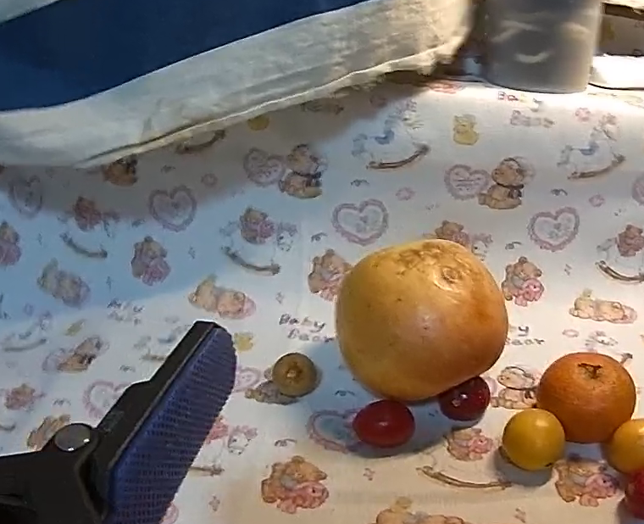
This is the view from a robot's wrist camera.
Prompt: Has the spot at pixel (164, 250) got more than 0.74 meters of space between it and the camera? (yes/no)
Response: No

Prompt: whether the spot at pixel (407, 283) is farther from the viewer than the spot at pixel (507, 75)
(yes/no)
Response: No

Prompt: distance camera the spot at pixel (622, 294)
Give it in meters.
Response: That's 0.325 meters.

Prompt: How far is it from the spot at pixel (164, 250) over to the spot at pixel (407, 283) in meters?
Response: I'd say 0.200 meters.

Prompt: What is the direct line distance between the spot at pixel (622, 294) and the spot at pixel (119, 307) in meters?
Response: Straight line: 0.359 meters.

Prompt: Between the spot at pixel (507, 75) and the spot at pixel (1, 186), what's the distance in meters?
Response: About 0.391 meters.

Prompt: Distance of the spot at pixel (594, 222) from the lens in meters?
Response: About 0.319 meters.

